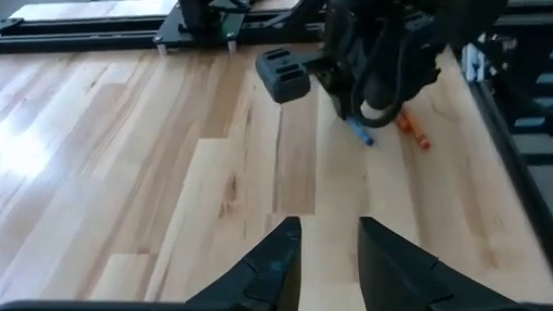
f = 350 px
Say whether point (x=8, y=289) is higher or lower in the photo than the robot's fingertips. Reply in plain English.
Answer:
Point (x=8, y=289) is lower in the photo.
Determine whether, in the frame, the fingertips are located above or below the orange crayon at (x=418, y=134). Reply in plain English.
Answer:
The fingertips appear below the orange crayon at (x=418, y=134) in the frame.
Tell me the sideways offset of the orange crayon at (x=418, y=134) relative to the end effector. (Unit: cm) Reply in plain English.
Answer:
To line the gripper up with the orange crayon at (x=418, y=134), it needs to move 11.3 centimetres to the right.
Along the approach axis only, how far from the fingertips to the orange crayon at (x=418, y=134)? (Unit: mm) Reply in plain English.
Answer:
Depth-wise, along the approach, the orange crayon at (x=418, y=134) lies in front of the fingers by 267 millimetres.
